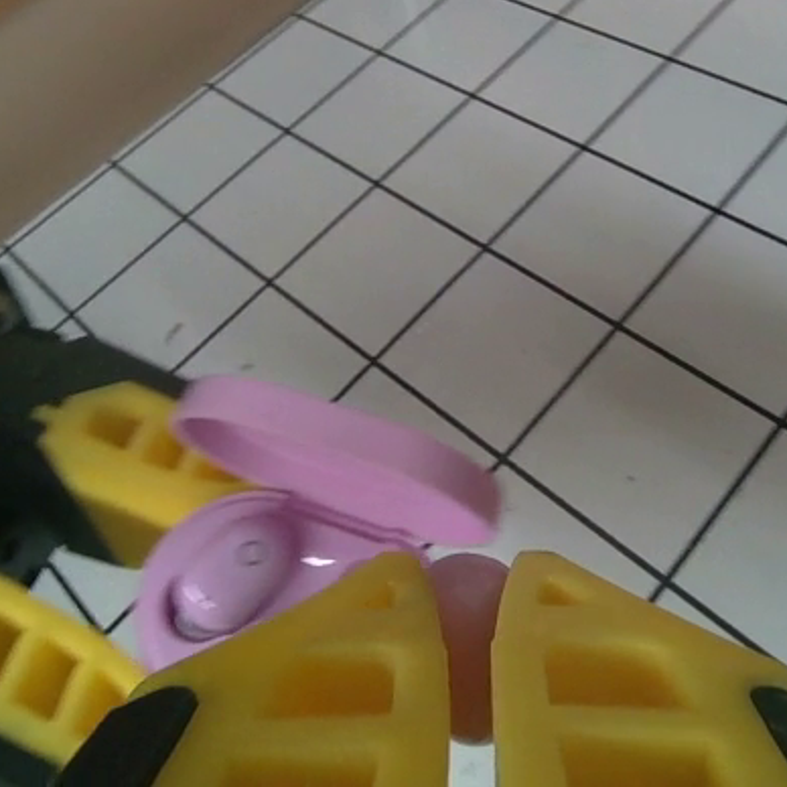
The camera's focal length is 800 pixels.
The lilac earbud at pixel x=246, y=562 lies at roughly 138 mm from the camera.
The length of the lilac earbud at pixel x=246, y=562 is about 26 mm.
The span of the lilac earbud at pixel x=246, y=562 from edge to edge is 14 mm.
